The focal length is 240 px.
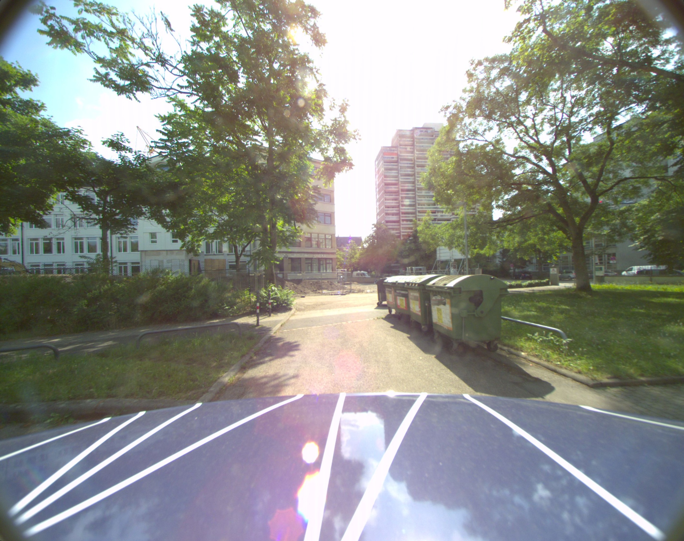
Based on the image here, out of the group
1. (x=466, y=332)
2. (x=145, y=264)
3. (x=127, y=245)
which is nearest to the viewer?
(x=466, y=332)

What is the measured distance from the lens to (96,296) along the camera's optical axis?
7661 mm

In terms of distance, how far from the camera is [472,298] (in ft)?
12.5

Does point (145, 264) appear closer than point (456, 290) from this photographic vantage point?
No

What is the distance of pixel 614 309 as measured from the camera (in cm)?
842

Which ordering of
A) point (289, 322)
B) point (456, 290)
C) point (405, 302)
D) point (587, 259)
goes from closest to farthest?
point (456, 290)
point (405, 302)
point (289, 322)
point (587, 259)

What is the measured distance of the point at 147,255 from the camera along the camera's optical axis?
36.5 metres

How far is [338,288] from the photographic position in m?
27.5

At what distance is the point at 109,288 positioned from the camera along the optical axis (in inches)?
344

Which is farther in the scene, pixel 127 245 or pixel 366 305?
pixel 127 245

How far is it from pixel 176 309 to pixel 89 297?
2297mm

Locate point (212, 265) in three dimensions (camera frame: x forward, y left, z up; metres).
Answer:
(40.42, 21.99, 1.27)

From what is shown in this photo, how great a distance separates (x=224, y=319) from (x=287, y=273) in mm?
29085

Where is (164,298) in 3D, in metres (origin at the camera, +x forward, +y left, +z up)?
(8.44, 6.28, -0.89)

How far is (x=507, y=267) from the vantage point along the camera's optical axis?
48.9 m

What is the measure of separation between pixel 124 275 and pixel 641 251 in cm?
6471

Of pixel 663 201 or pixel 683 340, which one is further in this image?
pixel 663 201

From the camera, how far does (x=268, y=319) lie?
30.0ft

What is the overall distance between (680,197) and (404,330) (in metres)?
18.5

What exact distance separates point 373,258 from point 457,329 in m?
45.5

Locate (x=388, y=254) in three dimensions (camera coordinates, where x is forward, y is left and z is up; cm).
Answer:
(4903, -914, 381)

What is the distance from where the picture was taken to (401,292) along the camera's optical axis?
22.6 feet

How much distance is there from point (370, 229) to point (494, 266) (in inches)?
1111
